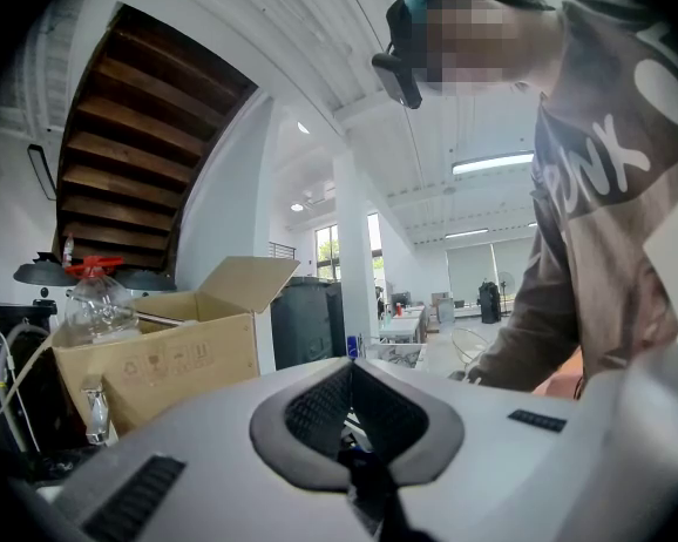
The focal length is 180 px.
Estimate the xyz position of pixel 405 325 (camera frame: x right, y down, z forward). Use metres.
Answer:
(0.745, 0.619, 1.870)

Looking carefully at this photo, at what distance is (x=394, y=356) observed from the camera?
45.35 inches

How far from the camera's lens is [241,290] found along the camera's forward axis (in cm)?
65.0

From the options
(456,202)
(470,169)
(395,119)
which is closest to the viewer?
(395,119)

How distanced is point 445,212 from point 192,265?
4560 mm

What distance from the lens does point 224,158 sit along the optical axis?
1.29 m

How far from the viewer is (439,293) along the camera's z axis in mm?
4498

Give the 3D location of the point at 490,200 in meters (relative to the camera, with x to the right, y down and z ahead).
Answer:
(3.225, -1.542, 2.906)

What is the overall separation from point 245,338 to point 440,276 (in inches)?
200.12

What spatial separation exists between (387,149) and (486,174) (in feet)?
5.99

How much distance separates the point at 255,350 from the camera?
0.52 meters

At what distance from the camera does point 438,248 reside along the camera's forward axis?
454.6 cm

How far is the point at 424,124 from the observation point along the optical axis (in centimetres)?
152.4

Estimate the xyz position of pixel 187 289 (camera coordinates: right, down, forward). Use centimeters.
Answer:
(-147.6, 17.2, 143.1)

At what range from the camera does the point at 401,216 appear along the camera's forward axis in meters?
3.81

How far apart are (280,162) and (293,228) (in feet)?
7.33

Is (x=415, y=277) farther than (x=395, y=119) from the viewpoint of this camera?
Yes

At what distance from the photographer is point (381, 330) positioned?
5.990ft

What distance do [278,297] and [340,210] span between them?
3.312 feet

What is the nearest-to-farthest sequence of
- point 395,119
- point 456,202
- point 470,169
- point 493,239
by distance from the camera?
point 395,119 → point 470,169 → point 456,202 → point 493,239

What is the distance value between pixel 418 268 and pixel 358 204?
384.4 cm

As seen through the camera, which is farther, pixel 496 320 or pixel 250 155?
pixel 496 320

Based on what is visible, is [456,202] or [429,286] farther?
[429,286]
